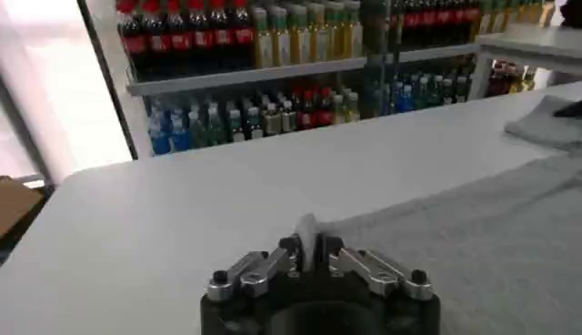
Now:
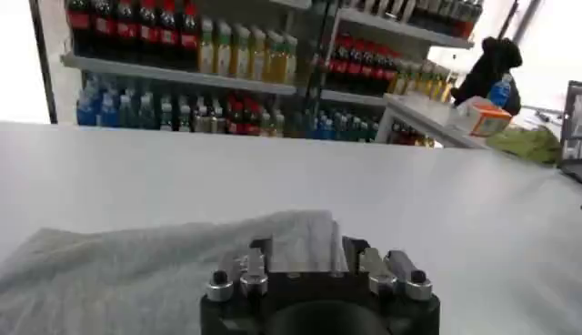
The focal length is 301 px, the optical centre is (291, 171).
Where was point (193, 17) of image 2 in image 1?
[244, 7]
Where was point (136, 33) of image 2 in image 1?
[191, 41]
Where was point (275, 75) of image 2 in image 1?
[339, 49]
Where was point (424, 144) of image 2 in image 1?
[521, 87]
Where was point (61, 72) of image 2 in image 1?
[130, 106]
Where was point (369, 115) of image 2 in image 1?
[448, 69]
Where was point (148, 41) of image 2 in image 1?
[204, 47]
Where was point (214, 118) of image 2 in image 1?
[284, 114]
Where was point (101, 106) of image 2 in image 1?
[171, 128]
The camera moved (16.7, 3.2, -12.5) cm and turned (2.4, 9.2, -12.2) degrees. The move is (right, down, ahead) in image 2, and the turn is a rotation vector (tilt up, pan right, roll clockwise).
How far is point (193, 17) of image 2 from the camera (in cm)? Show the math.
Match in image 1: (244, 7)
Lens distortion: small
With the camera's turn undone = (244, 7) rotated by (-2.4, -9.2, 12.2) degrees = (230, 7)
Shift in x = 230 - 193 = 37 px
Pixels from centre = 230 - 291 = -61 px
Depth = (focal length × move right - pixels from centre × move ahead) / shift = (301 × 16.7 - (-61) × (-12.5)) / 37 = (5026.7 - 762.5) / 37 = 4264.2 / 37 = 115.2 cm
